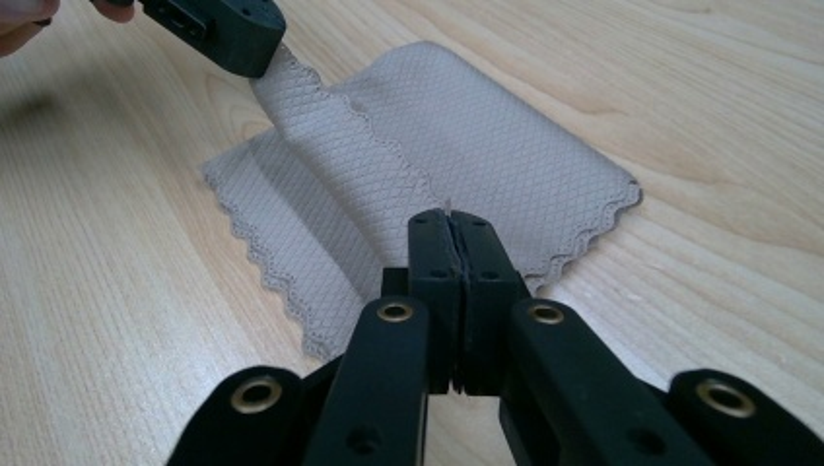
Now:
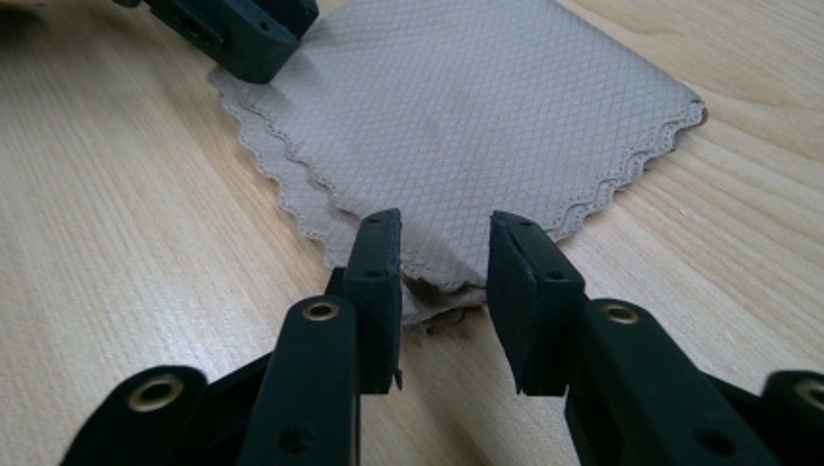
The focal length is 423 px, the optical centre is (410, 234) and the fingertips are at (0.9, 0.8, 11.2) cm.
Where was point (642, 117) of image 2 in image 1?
[587, 197]
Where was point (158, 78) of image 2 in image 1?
[153, 169]
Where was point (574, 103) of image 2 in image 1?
[527, 184]
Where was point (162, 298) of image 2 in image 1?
[147, 379]
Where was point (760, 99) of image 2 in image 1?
[696, 177]
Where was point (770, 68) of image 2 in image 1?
[706, 146]
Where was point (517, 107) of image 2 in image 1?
[477, 187]
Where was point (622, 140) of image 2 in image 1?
[570, 219]
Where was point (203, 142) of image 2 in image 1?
[189, 229]
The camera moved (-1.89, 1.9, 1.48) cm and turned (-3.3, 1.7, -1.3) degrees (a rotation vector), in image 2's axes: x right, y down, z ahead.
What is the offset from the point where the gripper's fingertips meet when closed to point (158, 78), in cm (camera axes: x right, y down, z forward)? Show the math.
Match in image 1: (153, 169)
Lens distortion: small
Corrected for the turn = (153, 169) rotated by (3.3, -1.7, 1.3) degrees = (134, 136)
Parallax in y = 136 − 78 = 58 px
Pixels from centre = 136 − 234 = -98 px
Depth = (focal length × move down − pixels from centre × move ahead) / parallax = (423 × 1.9 − (-98) × 1.48) / 58 = (803.7 − (-145.04)) / 58 = 948.74 / 58 = 16.4 cm
Right of the camera = (x − centre x) × depth / focal length = (158 − 410) × 16.4 / 423 = -9.8 cm
Down from the camera = (y − centre y) × depth / focal length = (78 − 234) × 16.4 / 423 = -6.0 cm
Offset = (right, down, depth) − fingertips = (-9.8, -6.0, 16.4) − (0.9, 0.8, 11.2) = (-10.7, -6.8, 5.2) cm
Between the fingers? no
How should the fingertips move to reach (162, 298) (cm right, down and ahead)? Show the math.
Match in image 1: (147, 379)
Lens distortion: small
Corrected for the turn = (147, 379) rotated by (3.3, -1.7, 1.3) degrees = (131, 349)
Parallax in y = 349 − 298 = 51 px
Pixels from centre = 349 − 234 = 115 px
Depth = (focal length × move down − pixels from centre × move ahead) / parallax = (423 × 1.9 − 115 × 1.48) / 51 = (803.7 − 170.2) / 51 = 633.5 / 51 = 12.4 cm
Right of the camera = (x − centre x) × depth / focal length = (162 − 410) × 12.4 / 423 = -7.3 cm
Down from the camera = (y − centre y) × depth / focal length = (298 − 234) × 12.4 / 423 = 1.9 cm
Offset = (right, down, depth) − fingertips = (-7.3, 1.9, 12.4) − (0.9, 0.8, 11.2) = (-8.2, 1.1, 1.2) cm
Between the fingers? no
